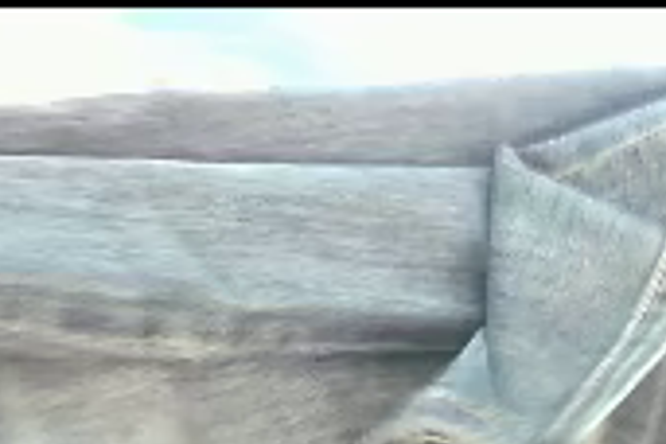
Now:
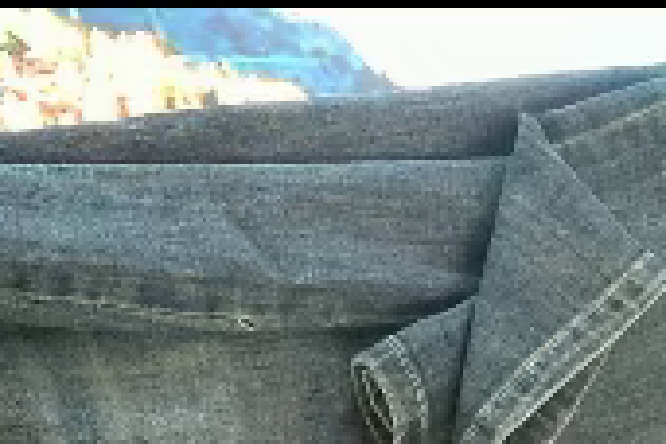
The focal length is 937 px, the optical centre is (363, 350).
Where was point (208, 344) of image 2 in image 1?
[145, 372]
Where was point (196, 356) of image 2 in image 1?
[130, 385]
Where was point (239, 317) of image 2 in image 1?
[182, 344]
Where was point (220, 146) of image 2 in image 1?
[163, 138]
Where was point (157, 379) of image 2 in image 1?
[84, 411]
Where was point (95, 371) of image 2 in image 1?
[8, 402]
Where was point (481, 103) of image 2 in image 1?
[465, 101]
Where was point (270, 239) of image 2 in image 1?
[218, 257]
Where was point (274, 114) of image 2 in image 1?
[230, 106]
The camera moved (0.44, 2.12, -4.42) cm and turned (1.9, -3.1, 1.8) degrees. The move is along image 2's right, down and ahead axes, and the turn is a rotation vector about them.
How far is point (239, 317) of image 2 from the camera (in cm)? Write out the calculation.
In image 1: (182, 344)
Lens distortion: small
With the camera's turn undone = (182, 344) rotated by (-1.9, 3.1, -1.8) degrees = (234, 380)
Parallax in y = 380 − 317 = 63 px
Pixels from centre = 380 − 350 = 30 px
Depth = (focal length × move down − pixels from centre × move ahead) / parallax = (937 × 2.12 − 30 × (-4.42)) / 63 = (1986.44 − (-132.6)) / 63 = 2119.04 / 63 = 33.6 cm
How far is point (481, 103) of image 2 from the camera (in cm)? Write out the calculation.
In image 1: (465, 101)
Lens distortion: small
With the camera's turn undone = (465, 101) rotated by (-1.9, 3.1, -1.8) degrees = (508, 128)
Parallax in x = 508 − 481 = 27 px
Pixels from centre = 508 − 363 = 145 px
Depth = (focal length × move right − pixels from centre × move ahead) / parallax = (937 × 0.44 − 145 × (-4.42)) / 27 = (412.28 − (-640.9)) / 27 = 1053.18 / 27 = 39.0 cm
